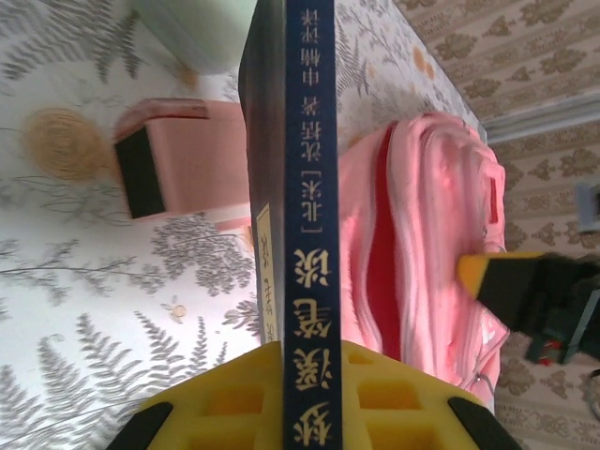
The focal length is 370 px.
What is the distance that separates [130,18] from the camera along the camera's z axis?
9.02 inches

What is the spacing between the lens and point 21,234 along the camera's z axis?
0.582ft

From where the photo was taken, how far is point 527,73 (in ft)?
2.25

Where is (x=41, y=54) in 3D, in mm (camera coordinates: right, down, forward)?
(-139, -90, 191)

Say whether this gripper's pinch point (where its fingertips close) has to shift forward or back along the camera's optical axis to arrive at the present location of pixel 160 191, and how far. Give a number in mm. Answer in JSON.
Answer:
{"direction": "forward", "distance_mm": 89}

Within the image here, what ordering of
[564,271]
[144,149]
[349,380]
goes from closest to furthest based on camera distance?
1. [349,380]
2. [144,149]
3. [564,271]

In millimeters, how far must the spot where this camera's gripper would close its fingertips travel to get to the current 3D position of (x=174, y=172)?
127

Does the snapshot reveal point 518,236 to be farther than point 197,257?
Yes

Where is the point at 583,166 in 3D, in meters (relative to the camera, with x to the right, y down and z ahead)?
(0.558, -0.118, 0.719)

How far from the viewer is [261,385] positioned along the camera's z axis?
7.0cm

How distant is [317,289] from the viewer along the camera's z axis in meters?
0.06

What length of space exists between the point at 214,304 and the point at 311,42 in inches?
8.56

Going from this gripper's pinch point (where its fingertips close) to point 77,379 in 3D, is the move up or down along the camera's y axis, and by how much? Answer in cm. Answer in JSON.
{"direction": "down", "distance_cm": 4.6}

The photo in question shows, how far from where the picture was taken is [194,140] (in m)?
0.19

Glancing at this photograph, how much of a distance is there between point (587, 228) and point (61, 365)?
0.32 meters

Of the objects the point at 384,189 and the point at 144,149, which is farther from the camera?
the point at 384,189

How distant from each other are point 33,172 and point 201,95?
12.2cm

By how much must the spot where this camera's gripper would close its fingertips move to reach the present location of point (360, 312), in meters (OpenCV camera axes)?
(0.043, 0.033, 0.190)

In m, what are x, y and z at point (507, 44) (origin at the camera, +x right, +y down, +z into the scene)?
(0.353, -0.313, 0.624)

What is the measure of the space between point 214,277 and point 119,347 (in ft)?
0.24

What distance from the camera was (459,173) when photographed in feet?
1.05

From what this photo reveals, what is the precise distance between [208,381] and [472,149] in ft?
1.05

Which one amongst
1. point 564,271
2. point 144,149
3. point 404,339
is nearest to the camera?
point 144,149

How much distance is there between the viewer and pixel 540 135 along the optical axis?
79.3 centimetres

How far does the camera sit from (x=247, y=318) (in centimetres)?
27.4

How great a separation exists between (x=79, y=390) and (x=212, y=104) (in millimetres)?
168
